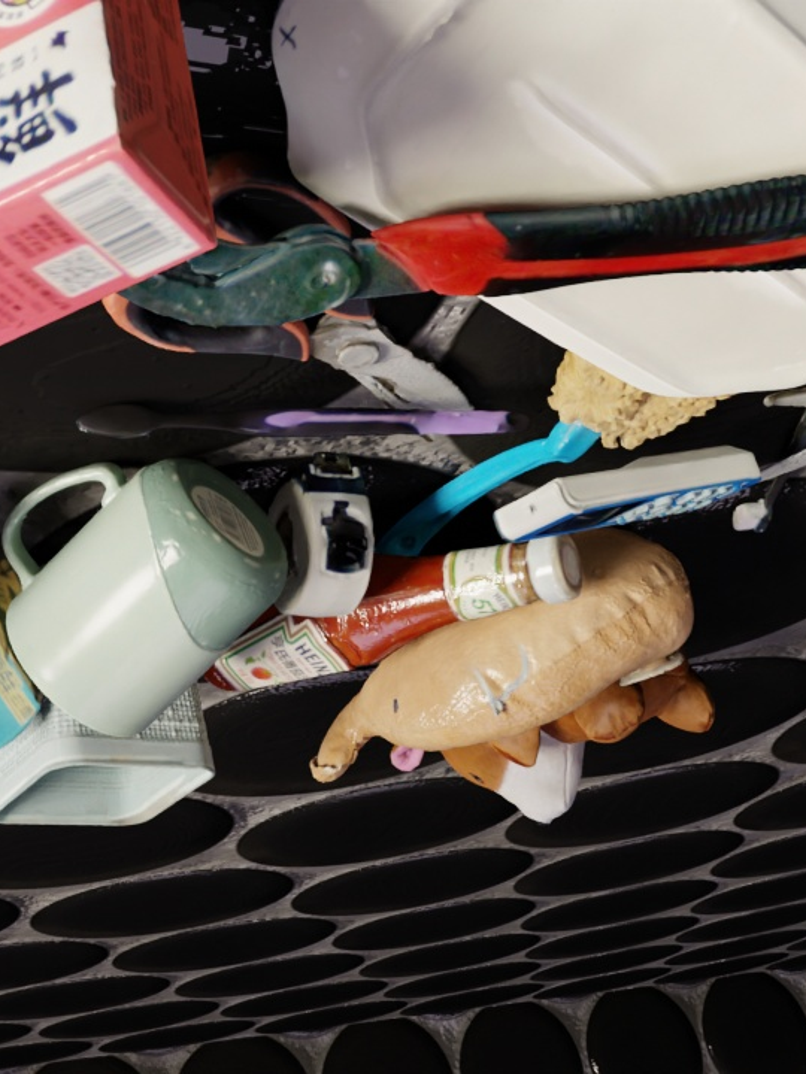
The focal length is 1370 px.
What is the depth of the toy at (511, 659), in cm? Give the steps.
Edge pixels: (327, 731), (692, 632)
Real size across the view ≈ 19.8 cm
Size in pixels = √((692 − 327)² + (731 − 632)²) = 378 px
Depth = focal length × real size / size in pixels = 1370 × 19.8 / 378 = 71.8 cm
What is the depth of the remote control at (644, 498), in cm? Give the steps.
Edge pixels: (493, 517), (759, 468)
Real size across the view ≈ 12.2 cm
Size in pixels = √((759 − 493)² + (517 − 468)²) = 270 px
Depth = focal length × real size / size in pixels = 1370 × 12.2 / 270 = 61.9 cm
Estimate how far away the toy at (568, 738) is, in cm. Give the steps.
Edge pixels: (480, 787), (706, 691)
Real size across the view ≈ 15.6 cm
Size in pixels = √((706 − 480)² + (787 − 691)²) = 246 px
Depth = focal length × real size / size in pixels = 1370 × 15.6 / 246 = 86.9 cm
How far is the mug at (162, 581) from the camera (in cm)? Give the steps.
Edge pixels: (29, 680), (230, 479)
Real size across the view ≈ 12.6 cm
Size in pixels = √((230 − 29)² + (680 − 479)²) = 284 px
Depth = focal length × real size / size in pixels = 1370 × 12.6 / 284 = 60.8 cm
